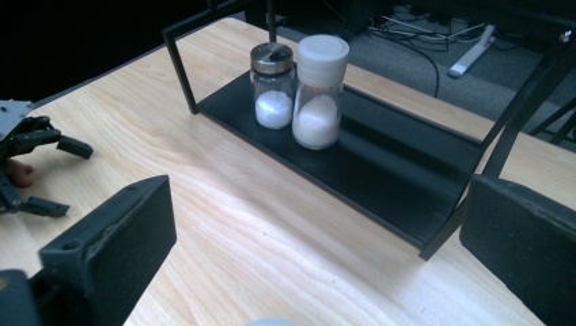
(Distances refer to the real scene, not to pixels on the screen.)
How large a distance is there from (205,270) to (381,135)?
0.31 meters

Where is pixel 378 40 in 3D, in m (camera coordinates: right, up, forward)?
(0.663, 0.900, 2.151)

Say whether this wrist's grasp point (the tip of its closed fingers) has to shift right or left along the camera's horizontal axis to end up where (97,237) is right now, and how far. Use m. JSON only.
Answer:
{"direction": "left", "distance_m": 0.047}

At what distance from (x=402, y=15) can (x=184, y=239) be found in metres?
2.42

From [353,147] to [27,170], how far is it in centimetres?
45.7

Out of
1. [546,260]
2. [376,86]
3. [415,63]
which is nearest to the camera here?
[546,260]

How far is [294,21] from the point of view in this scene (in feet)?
7.02

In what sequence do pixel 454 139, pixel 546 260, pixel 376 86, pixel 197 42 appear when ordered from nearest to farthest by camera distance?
pixel 546 260 < pixel 454 139 < pixel 376 86 < pixel 197 42

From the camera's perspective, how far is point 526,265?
0.233ft

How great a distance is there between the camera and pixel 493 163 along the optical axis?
0.769 feet

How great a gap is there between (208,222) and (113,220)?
0.31 meters

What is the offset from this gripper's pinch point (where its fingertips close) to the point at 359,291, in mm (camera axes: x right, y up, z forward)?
(67, -129, 198)

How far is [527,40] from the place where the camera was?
78.89 inches

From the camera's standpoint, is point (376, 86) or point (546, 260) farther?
point (376, 86)

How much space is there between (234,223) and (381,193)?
7.38 inches

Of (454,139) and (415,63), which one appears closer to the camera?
(454,139)

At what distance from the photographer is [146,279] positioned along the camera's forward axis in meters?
0.07

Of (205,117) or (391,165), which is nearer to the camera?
(391,165)

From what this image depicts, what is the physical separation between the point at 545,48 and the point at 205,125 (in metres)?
2.50

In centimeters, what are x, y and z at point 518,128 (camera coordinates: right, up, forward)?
(20.1, 3.0, 25.6)

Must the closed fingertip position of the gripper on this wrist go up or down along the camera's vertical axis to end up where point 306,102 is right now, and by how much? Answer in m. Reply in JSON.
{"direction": "up", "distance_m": 0.084}

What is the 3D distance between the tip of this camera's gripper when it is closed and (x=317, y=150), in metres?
0.31

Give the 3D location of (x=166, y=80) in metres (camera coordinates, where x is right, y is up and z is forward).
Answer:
(-0.229, 0.155, 0.556)

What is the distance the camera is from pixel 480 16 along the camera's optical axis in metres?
0.33

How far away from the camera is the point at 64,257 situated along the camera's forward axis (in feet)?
0.17

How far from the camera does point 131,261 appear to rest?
2.63 inches

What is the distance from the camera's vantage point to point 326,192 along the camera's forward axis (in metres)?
0.39
